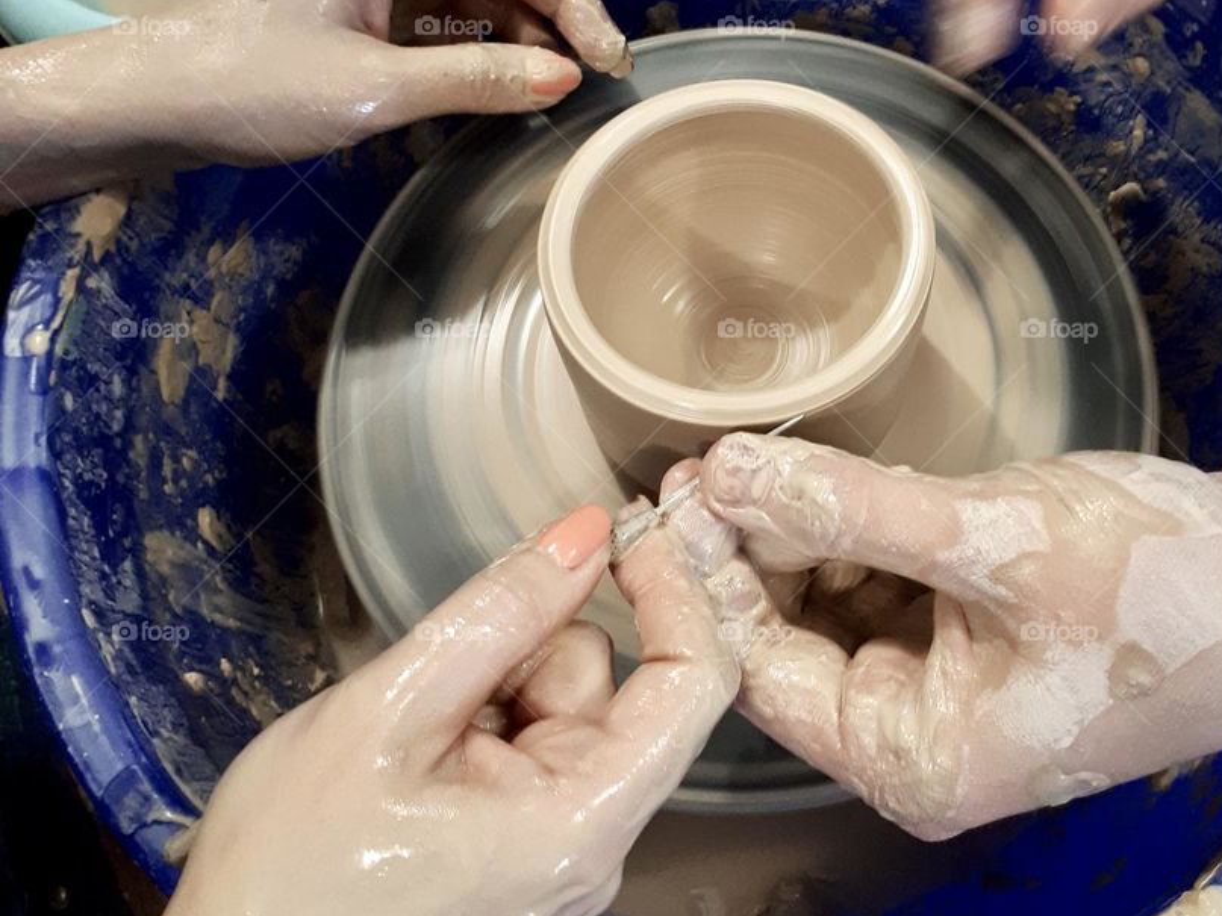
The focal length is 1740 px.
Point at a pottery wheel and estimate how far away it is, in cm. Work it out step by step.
Location: (511, 401)
Edge pixels: (318, 432), (1115, 252)
Span in the image = √((1115 - 318)² + (432 - 252)²) = 817 px
Real span ≈ 27.0 cm
Distance from the camera = focal length · real span / span in the image = 1740 · 27.0 / 817 = 57.5 cm
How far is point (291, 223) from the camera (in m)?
0.582
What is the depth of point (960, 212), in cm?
59.8
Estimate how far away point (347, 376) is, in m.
0.572
